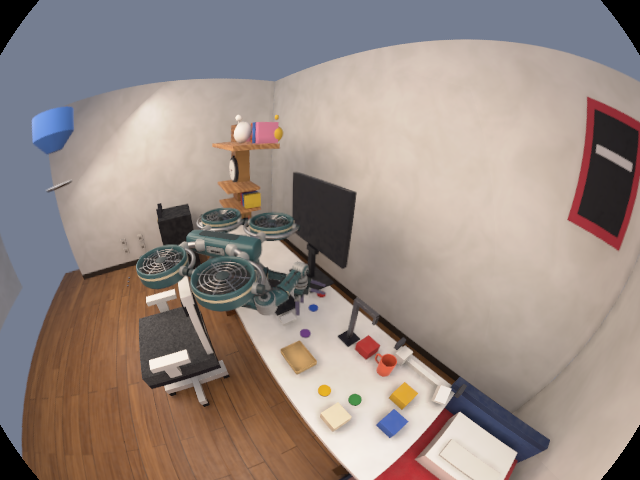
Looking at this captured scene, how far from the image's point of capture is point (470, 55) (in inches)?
33.44

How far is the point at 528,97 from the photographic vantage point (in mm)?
678

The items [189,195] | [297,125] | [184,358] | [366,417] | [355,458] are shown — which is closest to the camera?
[355,458]

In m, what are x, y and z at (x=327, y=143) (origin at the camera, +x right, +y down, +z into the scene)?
(0.081, -1.044, 2.256)

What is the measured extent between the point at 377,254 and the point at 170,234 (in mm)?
2396

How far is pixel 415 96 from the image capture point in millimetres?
1309

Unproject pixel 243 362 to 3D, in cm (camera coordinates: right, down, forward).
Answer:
(-66.7, 106.8, 166.1)

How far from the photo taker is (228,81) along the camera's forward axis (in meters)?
2.451

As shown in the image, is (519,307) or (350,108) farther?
(350,108)

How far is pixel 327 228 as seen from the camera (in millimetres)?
1329

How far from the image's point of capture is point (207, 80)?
89.44 inches

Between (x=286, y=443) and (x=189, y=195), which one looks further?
(x=189, y=195)

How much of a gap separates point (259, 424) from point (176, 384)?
719 mm

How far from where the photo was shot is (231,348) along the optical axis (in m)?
1.774

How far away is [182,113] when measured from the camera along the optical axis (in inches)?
90.50

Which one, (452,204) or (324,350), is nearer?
(324,350)

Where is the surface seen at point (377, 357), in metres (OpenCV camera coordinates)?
(0.298, 0.610, 1.019)

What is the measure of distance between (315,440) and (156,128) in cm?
377.5

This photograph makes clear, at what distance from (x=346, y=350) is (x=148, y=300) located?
55.46 inches

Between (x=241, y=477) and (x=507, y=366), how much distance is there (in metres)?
2.041

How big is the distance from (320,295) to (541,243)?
147.5cm

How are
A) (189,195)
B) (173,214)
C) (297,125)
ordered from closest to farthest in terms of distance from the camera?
1. (173,214)
2. (297,125)
3. (189,195)

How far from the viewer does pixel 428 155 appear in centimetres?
139.2
